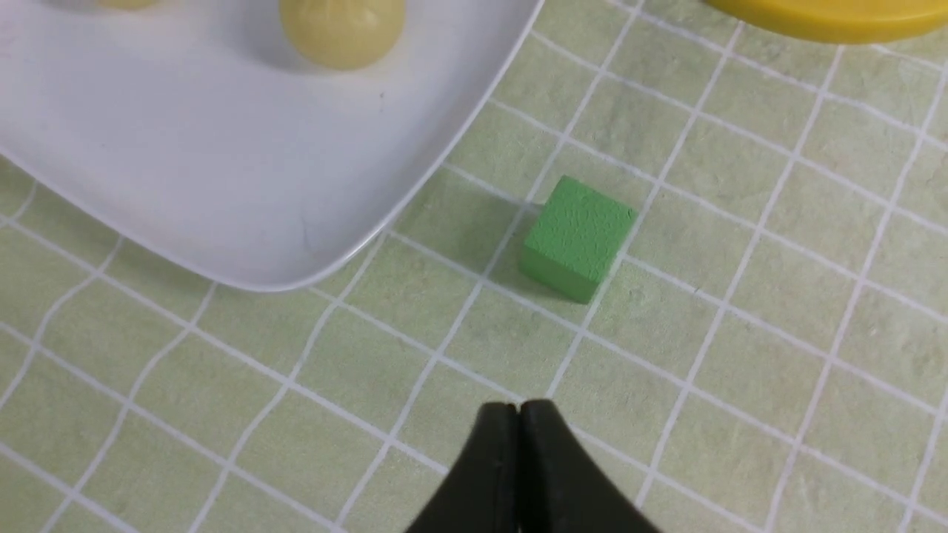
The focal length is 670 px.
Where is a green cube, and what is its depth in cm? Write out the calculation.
Location: (578, 237)
Edge pixels: (550, 288), (598, 191)
Apparent size = sqrt((598 - 550)**2 + (288 - 191)**2) = 108 px
Real size ~ 4.6 cm
Depth = focal length * real size / apparent size = 670 * 4.6 / 108 = 28.5 cm
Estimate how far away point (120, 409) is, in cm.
27.2
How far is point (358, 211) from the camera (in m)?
0.291
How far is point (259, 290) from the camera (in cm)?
26.3
